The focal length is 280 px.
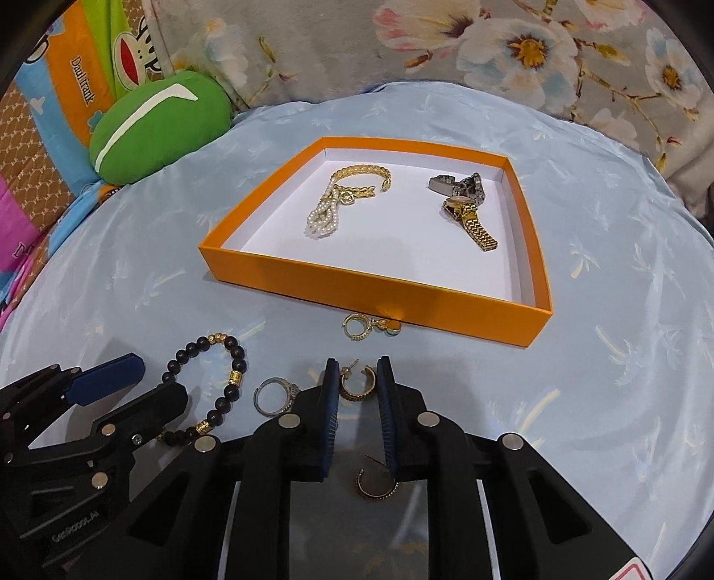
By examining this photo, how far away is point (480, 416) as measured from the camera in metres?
0.111

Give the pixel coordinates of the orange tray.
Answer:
(357,285)

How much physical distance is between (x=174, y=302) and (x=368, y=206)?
0.172m

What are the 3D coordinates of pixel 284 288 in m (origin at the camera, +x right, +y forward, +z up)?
(-0.043, 0.158, 0.007)

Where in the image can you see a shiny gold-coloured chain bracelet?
(364,178)

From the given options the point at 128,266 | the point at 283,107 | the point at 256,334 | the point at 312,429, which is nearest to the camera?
the point at 312,429

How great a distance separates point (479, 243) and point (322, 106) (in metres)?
0.411

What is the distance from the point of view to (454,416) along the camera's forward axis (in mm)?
113

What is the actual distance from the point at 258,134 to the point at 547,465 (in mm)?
494

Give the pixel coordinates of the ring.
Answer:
(272, 395)

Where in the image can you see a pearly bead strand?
(321, 218)

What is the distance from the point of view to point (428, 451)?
6.9cm

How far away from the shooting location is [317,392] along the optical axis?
9.6 centimetres

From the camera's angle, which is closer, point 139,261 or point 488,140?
point 139,261

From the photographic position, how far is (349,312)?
0.155 meters

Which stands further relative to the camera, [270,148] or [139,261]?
[270,148]

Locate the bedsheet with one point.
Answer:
(603, 267)

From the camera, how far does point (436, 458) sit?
6.4 cm

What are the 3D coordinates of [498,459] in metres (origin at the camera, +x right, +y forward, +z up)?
(0.040, 0.062, -0.046)

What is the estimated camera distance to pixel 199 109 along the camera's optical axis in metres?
0.404

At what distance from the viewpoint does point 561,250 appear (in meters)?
0.179

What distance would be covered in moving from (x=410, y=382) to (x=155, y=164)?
59.5 cm
